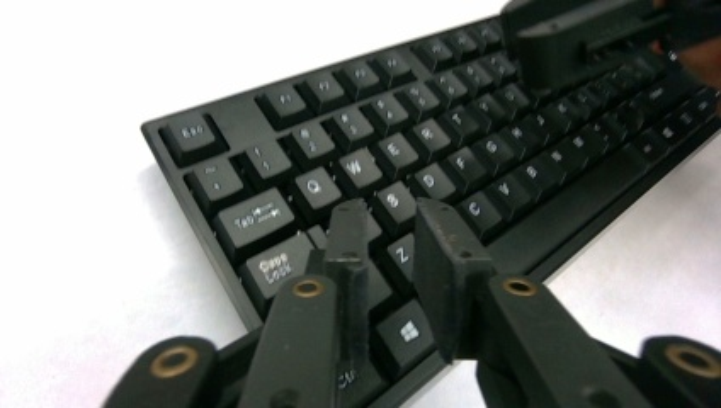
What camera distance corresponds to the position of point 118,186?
139mm

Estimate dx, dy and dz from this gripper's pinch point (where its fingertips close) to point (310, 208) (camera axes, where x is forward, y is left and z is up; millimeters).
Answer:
(16, 27, 6)

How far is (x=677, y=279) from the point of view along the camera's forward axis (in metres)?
0.18

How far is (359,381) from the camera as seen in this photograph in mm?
108

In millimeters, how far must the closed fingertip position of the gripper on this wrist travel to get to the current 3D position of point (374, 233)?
14

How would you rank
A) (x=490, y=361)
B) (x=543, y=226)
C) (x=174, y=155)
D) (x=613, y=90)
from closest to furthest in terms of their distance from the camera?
(x=490, y=361), (x=174, y=155), (x=543, y=226), (x=613, y=90)

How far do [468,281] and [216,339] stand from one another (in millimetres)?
89

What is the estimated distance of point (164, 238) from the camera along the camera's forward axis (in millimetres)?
133

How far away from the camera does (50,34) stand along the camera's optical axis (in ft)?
0.55

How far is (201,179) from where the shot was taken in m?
0.12

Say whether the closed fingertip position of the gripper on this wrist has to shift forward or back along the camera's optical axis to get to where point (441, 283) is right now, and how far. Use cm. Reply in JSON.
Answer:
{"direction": "back", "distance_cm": 3.5}

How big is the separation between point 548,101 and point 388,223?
12.1cm

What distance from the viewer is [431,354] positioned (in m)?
0.12

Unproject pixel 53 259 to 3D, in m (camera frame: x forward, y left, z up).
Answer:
(0.122, 0.102, -0.018)

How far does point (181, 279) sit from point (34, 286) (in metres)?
0.04

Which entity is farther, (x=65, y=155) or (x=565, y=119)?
(x=565, y=119)

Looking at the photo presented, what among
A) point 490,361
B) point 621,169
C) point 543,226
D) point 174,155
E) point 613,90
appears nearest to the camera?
point 490,361

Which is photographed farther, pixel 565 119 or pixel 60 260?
pixel 565 119

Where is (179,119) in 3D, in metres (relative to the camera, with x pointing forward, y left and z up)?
(0.134, 0.066, 0.031)

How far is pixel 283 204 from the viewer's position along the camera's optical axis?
5.03 inches

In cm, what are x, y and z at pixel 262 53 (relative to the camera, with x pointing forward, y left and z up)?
(19.0, 5.1, 7.8)

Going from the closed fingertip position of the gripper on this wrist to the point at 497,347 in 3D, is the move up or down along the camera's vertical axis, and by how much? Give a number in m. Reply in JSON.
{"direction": "down", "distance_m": 0.018}

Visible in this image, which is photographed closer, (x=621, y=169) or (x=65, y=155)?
(x=65, y=155)

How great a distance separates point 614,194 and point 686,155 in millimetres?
72

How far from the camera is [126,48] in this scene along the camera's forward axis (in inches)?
6.76

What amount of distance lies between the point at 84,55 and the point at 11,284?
0.347 feet

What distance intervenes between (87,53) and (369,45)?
0.14 meters
